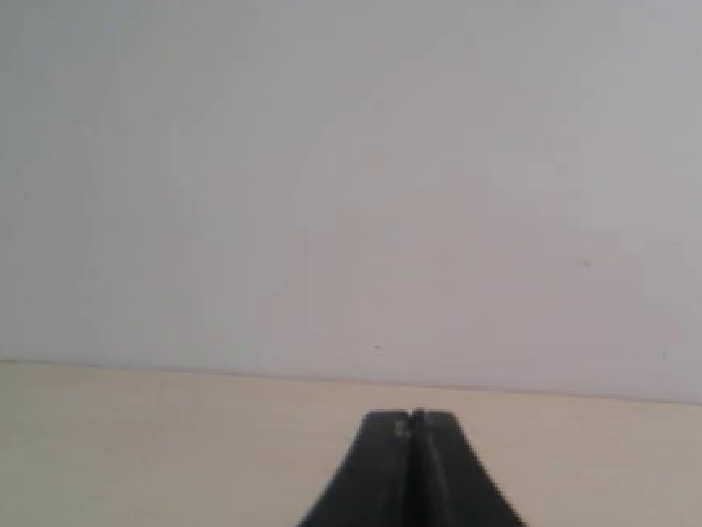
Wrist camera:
Estimate the camera's range to the point at <148, 501>.
(1) 329 mm
(2) 1388 mm
(3) 859 mm
(4) 532 mm
=> (4)
Which one's nearer, the point at <469, 382> or the point at <583, 18>?
(1) the point at <469, 382>
(2) the point at <583, 18>
=> (2)
Where along the depth axis is the point at <612, 75>, counting from the camera?
(1) 590 mm
(2) 1155 mm
=> (1)
